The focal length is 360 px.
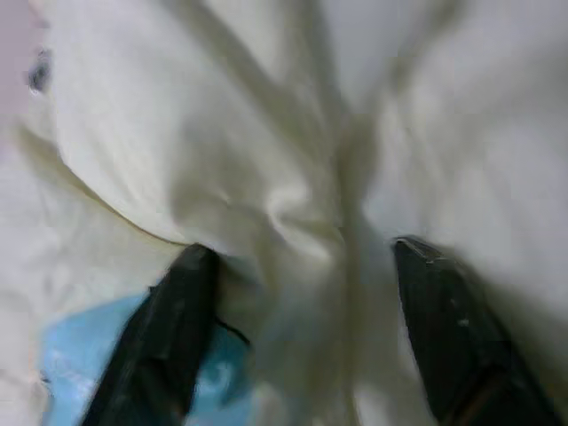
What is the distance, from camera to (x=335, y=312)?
10.1cm

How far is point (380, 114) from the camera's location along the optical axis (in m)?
0.10

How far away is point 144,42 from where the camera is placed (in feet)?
0.27

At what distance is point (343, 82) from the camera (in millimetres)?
94

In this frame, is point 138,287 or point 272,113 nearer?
point 272,113

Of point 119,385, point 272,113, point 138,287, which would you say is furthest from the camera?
point 138,287

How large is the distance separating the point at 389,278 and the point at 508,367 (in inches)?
1.70

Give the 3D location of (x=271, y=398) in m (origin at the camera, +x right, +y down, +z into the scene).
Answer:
(-0.004, 0.049, 0.095)

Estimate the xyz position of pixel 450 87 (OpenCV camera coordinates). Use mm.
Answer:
(42, -33, 95)

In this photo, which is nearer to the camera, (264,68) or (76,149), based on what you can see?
(264,68)

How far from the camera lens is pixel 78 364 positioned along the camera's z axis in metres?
0.11

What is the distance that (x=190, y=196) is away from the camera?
9.1 centimetres

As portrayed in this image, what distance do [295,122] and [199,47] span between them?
0.090 feet

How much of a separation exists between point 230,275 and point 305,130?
44 mm

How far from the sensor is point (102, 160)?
101 millimetres

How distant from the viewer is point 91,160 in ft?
0.34

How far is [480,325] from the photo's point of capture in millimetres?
73

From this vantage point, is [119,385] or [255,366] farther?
[255,366]

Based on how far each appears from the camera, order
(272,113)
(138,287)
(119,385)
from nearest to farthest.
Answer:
(119,385) → (272,113) → (138,287)

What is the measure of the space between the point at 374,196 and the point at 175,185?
0.179 feet

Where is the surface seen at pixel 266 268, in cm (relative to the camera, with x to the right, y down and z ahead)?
(-0.6, 1.5, 10.0)

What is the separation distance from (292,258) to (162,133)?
47mm

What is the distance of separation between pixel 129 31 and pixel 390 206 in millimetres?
79
